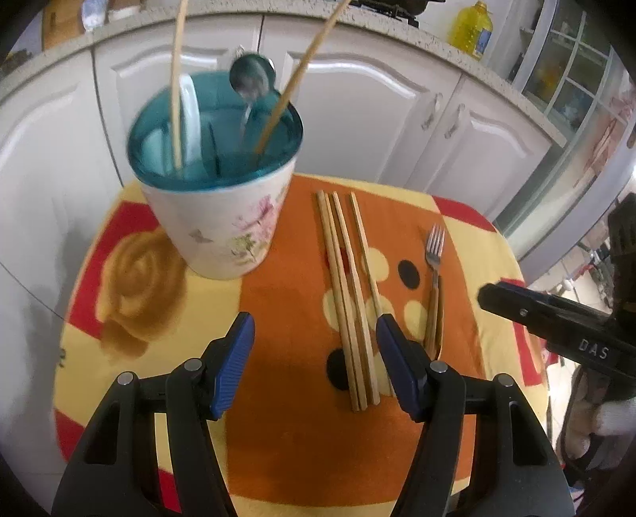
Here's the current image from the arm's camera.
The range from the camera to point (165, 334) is 6.6 inches.
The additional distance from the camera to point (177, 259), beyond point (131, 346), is 2.2 inches.
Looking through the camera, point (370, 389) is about 7.0 inches away.
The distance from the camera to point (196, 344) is 6.8 inches.
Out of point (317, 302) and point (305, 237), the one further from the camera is point (305, 237).
